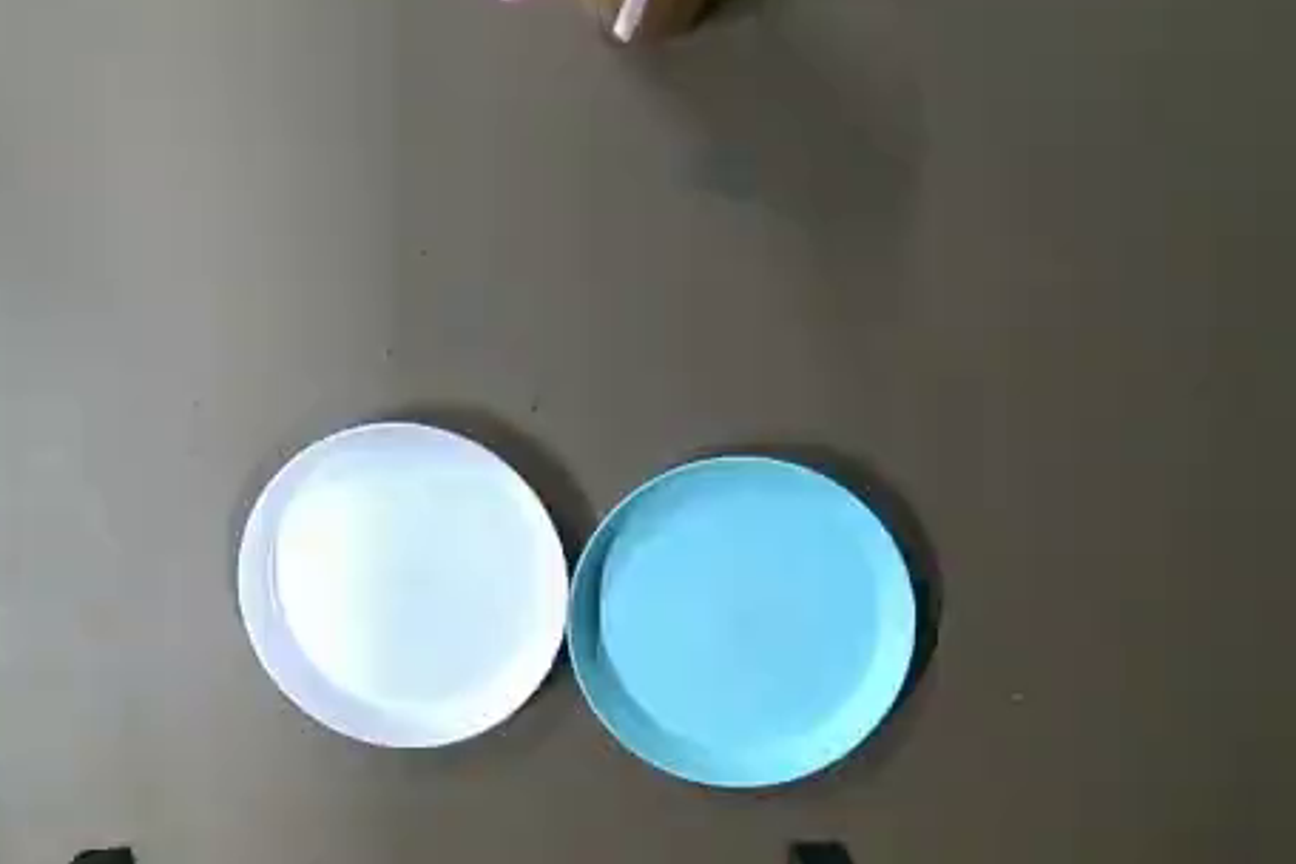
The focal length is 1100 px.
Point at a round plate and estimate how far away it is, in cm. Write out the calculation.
Position in the image: (399, 561)
Opposite edges: (240, 585), (567, 585)
Span in the image = 567 - 240 = 327 px
Actual span: about 18.2 cm
Depth = focal length * actual span / span in the image = 1100 * 18.2 / 327 = 61.2 cm
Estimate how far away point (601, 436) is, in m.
0.59
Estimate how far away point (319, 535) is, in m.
0.62
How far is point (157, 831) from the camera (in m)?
0.67
